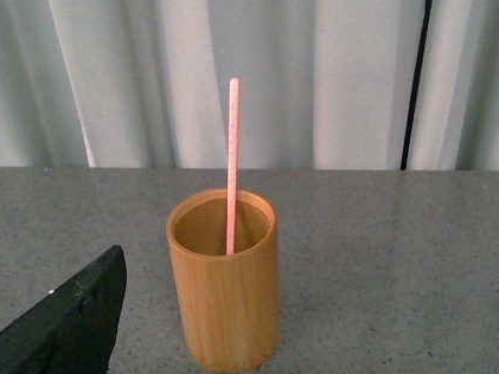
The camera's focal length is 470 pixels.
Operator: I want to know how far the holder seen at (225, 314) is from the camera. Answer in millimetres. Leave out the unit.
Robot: 340
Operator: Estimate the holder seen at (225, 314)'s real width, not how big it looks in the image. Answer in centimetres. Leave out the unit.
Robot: 7.5
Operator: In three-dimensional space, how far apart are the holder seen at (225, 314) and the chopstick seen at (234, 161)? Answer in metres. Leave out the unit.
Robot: 0.114
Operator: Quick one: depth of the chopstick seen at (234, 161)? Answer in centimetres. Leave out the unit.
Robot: 37.0
